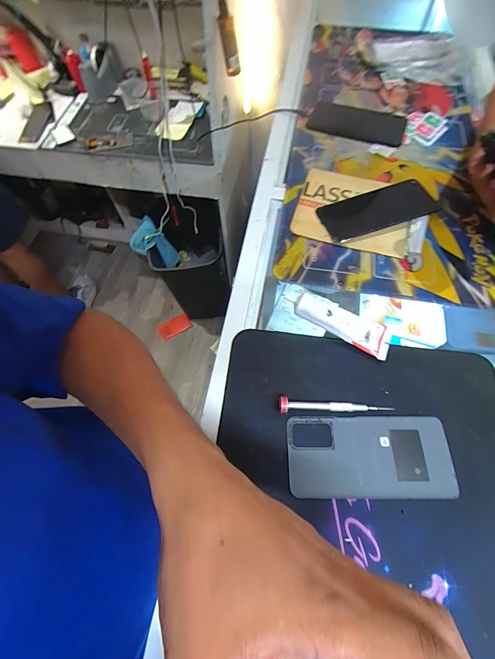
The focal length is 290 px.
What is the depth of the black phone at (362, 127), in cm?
50.7
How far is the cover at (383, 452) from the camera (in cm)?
28.6
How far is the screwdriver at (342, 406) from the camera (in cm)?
30.0
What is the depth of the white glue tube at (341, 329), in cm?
33.5
